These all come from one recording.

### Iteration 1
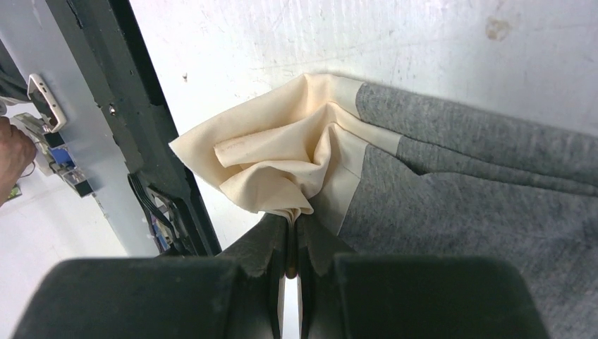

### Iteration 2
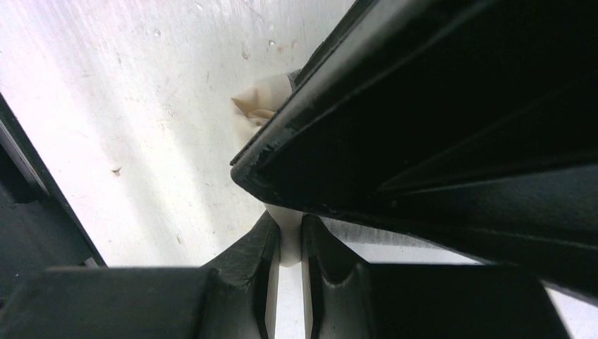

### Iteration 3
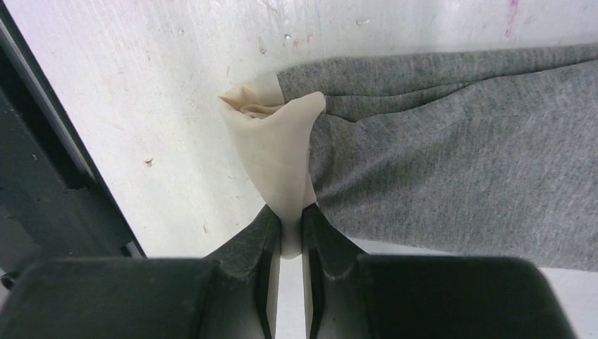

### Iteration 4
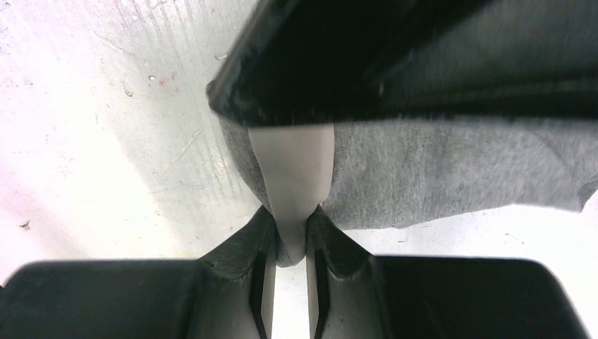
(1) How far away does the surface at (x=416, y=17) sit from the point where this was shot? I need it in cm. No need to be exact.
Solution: 5 cm
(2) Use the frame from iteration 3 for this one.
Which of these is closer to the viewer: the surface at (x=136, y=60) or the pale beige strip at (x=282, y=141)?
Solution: The pale beige strip at (x=282, y=141)
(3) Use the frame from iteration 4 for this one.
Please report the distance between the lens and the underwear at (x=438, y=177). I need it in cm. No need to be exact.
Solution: 15 cm
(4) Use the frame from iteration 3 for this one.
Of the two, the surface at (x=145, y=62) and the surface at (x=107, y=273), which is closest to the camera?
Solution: The surface at (x=107, y=273)
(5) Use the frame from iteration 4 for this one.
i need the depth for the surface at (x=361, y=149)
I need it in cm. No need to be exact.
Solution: 13 cm
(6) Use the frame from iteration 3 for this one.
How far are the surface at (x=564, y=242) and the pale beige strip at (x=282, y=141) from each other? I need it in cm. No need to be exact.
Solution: 13 cm
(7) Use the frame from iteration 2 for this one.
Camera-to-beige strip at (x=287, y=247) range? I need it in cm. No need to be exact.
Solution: 13 cm
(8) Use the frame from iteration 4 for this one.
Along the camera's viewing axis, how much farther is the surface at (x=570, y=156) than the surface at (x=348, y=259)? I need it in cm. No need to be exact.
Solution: 7 cm
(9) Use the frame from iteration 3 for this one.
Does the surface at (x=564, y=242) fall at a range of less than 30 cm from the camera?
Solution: Yes
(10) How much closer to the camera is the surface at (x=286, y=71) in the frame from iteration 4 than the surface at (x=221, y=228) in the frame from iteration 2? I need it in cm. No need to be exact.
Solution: 10 cm
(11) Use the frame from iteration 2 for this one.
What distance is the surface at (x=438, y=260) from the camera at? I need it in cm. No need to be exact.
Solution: 16 cm
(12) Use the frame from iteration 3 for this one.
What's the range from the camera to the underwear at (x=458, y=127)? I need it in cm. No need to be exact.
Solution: 11 cm
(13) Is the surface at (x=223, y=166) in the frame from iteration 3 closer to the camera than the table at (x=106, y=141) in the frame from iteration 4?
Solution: No
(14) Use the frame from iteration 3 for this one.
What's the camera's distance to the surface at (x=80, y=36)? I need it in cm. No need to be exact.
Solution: 13 cm
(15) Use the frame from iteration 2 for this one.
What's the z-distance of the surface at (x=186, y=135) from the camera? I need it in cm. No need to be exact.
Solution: 13 cm
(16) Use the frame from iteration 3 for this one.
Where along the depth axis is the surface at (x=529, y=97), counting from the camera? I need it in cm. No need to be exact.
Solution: 10 cm
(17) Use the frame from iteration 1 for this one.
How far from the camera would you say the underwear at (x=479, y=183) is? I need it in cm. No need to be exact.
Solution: 8 cm
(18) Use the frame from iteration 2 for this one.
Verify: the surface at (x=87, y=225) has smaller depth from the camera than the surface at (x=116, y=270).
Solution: No
